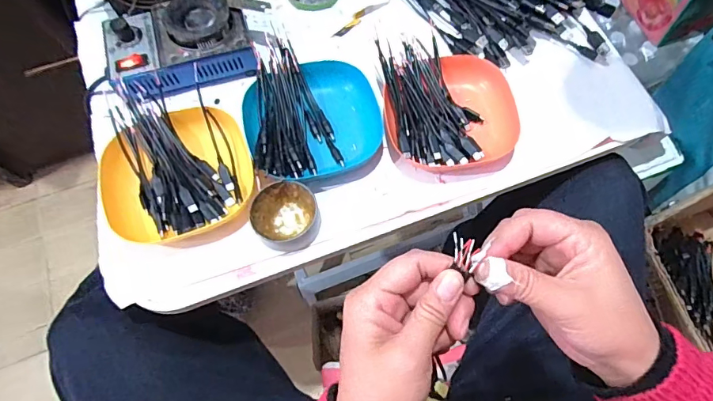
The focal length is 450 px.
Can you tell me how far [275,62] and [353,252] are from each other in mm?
561

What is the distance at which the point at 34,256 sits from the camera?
1.023m

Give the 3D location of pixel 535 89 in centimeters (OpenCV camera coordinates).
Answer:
(21.3, -13.1, 51.0)

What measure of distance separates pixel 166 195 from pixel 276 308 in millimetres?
527

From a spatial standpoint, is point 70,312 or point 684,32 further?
point 684,32

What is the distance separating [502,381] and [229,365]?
0.290 metres

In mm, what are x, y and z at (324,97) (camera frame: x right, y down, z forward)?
(-32, -116, 517)

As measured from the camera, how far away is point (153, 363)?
45.9 cm

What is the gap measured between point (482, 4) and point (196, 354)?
510 mm

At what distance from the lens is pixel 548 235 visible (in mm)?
261

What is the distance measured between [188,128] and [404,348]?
361mm

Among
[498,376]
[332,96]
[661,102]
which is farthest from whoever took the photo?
[661,102]

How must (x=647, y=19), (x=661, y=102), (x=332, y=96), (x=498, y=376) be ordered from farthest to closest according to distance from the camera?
(x=647, y=19), (x=661, y=102), (x=332, y=96), (x=498, y=376)

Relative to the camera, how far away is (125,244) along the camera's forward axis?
1.467ft

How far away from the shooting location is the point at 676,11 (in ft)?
2.584

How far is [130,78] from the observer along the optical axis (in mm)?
496

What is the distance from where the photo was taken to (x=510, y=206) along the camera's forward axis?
0.581m

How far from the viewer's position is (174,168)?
1.565 ft

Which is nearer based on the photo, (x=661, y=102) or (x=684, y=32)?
(x=661, y=102)

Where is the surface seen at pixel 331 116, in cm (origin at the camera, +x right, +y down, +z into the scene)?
(-2.5, -9.3, 50.7)

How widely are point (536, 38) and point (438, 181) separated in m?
0.237

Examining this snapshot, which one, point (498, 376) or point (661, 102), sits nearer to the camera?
point (498, 376)

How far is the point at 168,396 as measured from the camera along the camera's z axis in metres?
0.450
